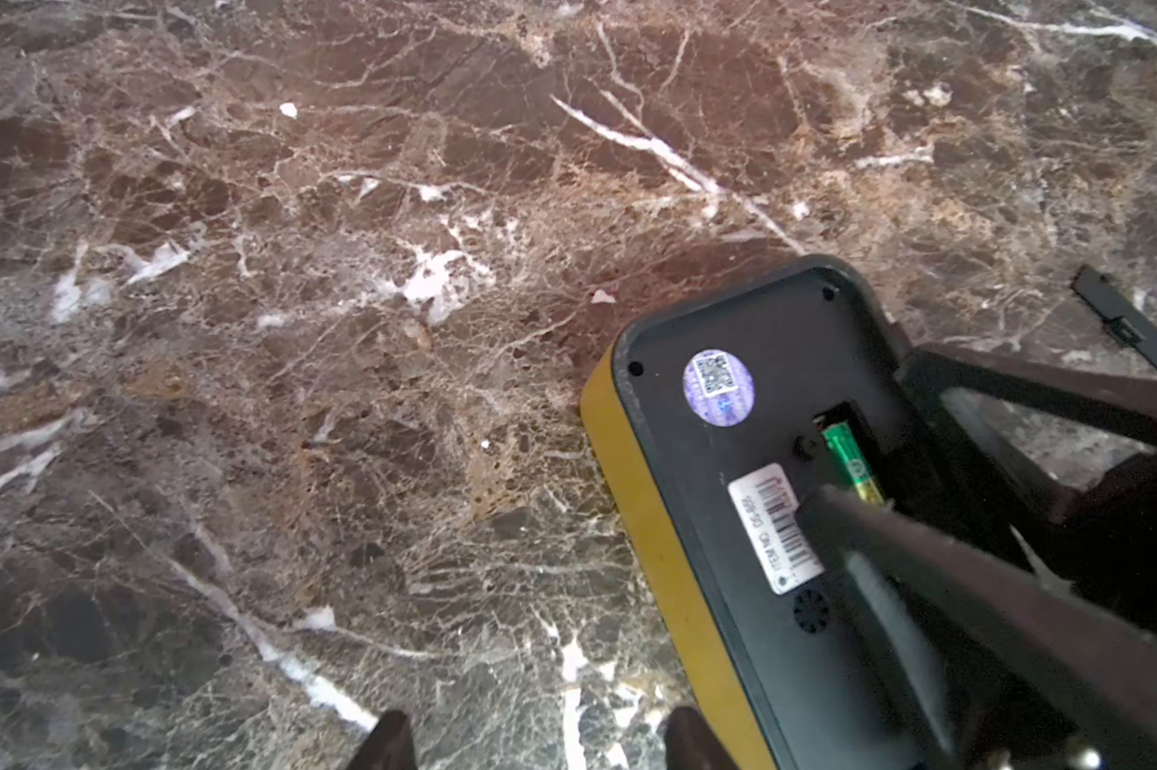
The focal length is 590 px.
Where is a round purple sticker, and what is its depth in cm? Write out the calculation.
Position in the image: (716, 375)
Edges: (694, 357), (743, 419)
Size in pixels = √((743 − 694)² + (419 − 357)²) = 79 px
Actual size ≈ 2.3 cm
Depth = focal length × actual size ÷ size in pixels = 590 × 2.3 ÷ 79 = 17.2 cm
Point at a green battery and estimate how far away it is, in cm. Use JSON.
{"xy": [839, 434], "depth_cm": 18.4}
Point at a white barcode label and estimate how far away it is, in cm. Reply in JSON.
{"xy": [763, 496], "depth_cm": 17.5}
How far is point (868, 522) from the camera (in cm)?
13.4
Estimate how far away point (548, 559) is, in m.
0.20
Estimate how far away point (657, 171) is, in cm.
24.5
